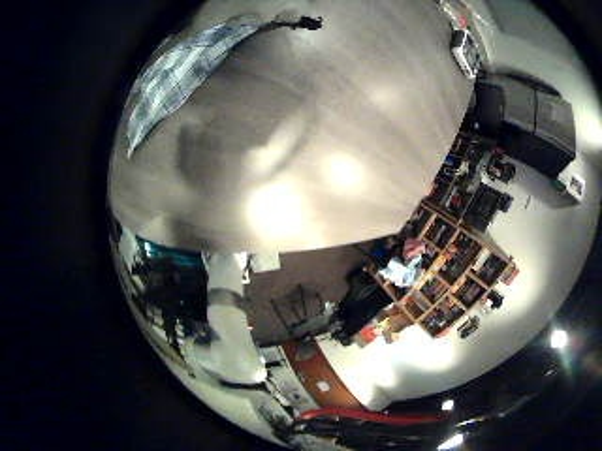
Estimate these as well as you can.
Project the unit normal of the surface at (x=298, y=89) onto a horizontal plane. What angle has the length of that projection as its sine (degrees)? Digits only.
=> 0
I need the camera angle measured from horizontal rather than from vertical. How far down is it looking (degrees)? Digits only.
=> 50
